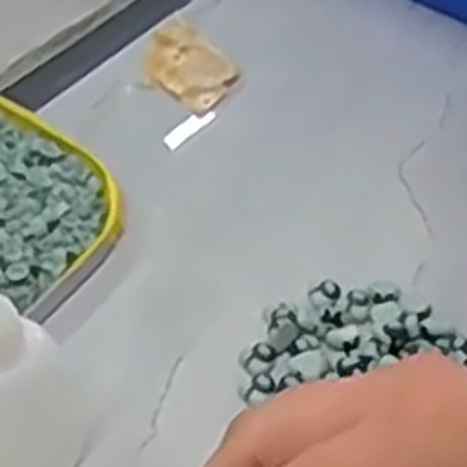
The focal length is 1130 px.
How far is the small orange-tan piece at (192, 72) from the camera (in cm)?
51.2
